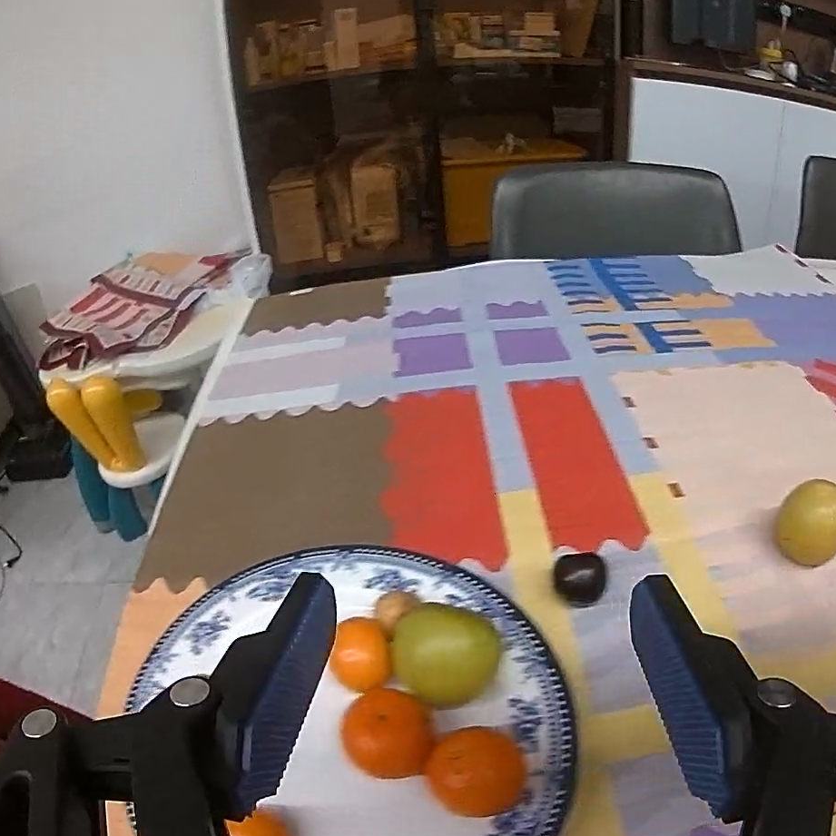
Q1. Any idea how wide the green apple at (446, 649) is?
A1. 1.8 inches

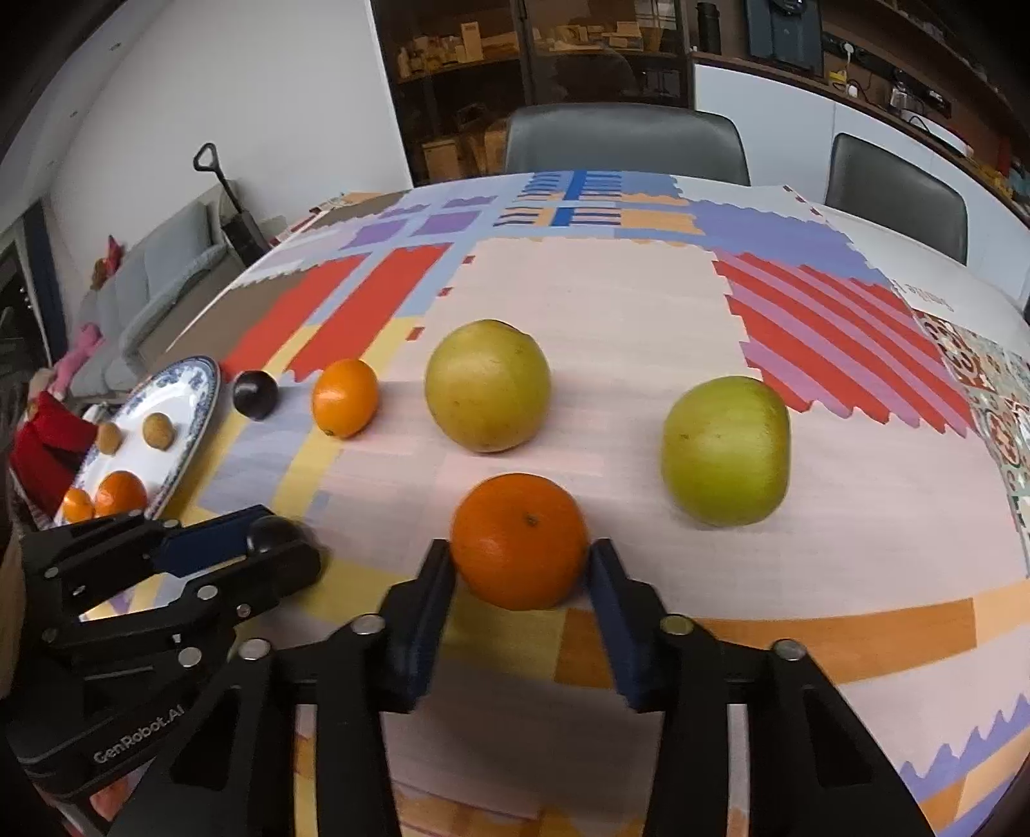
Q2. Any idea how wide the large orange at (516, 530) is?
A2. 1.5 inches

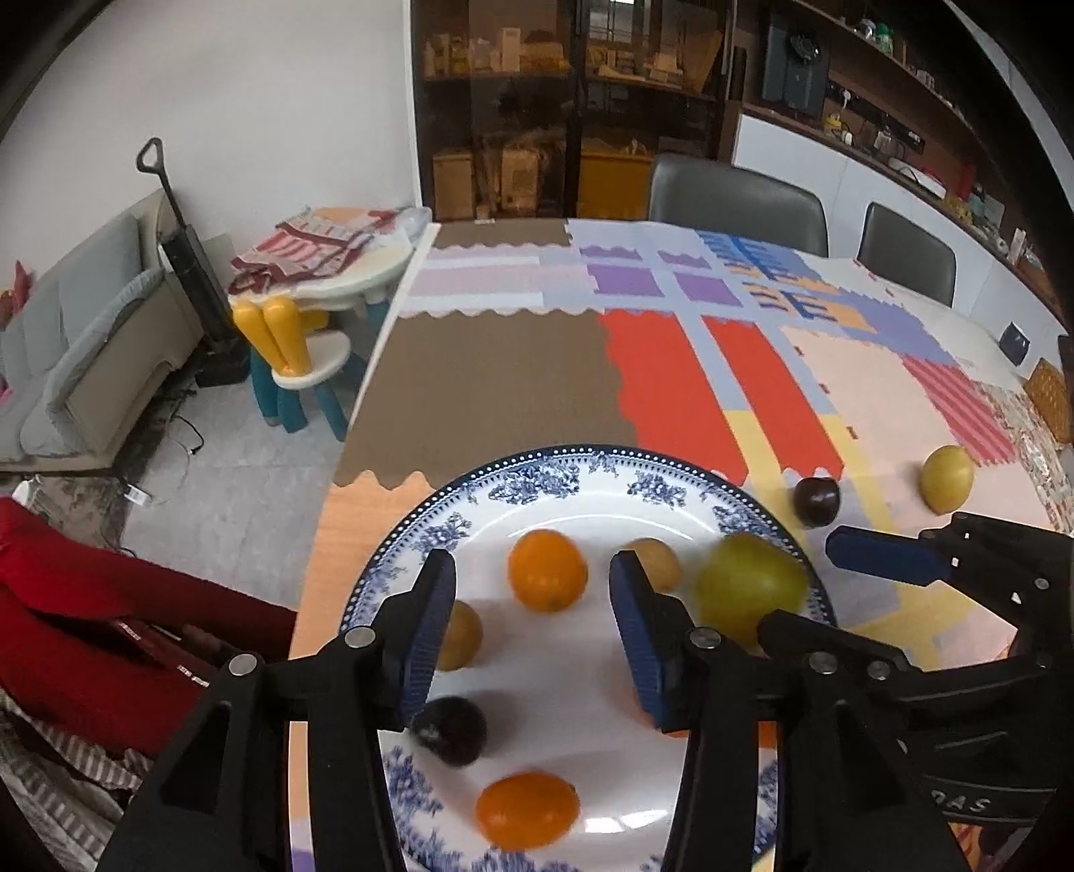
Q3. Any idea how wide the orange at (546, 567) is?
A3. 1.2 inches

